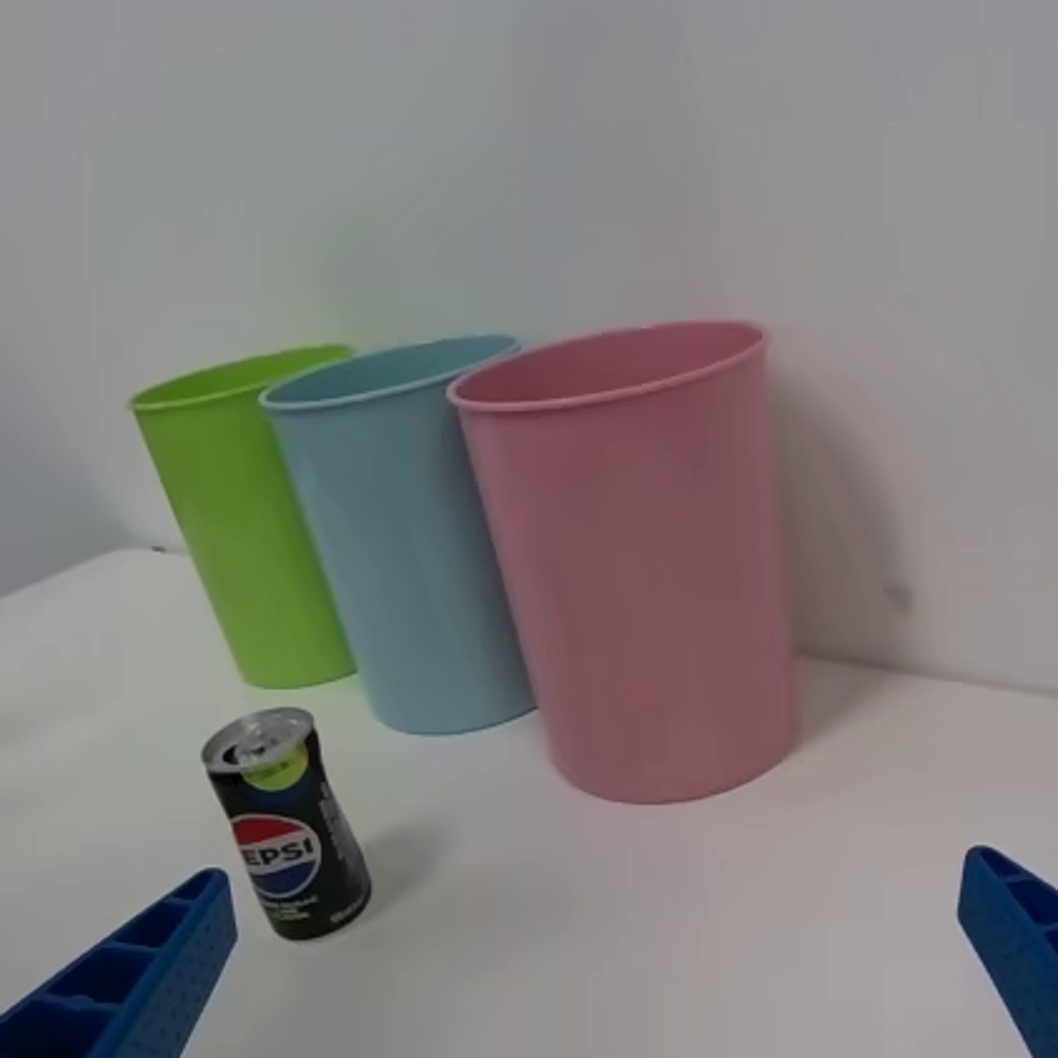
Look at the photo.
I'd like to know the width of the can.
about 0.049 metres

How long do you think the can is?
about 0.113 metres

Give the depth of the pink bin relative to the camera.
about 0.463 metres

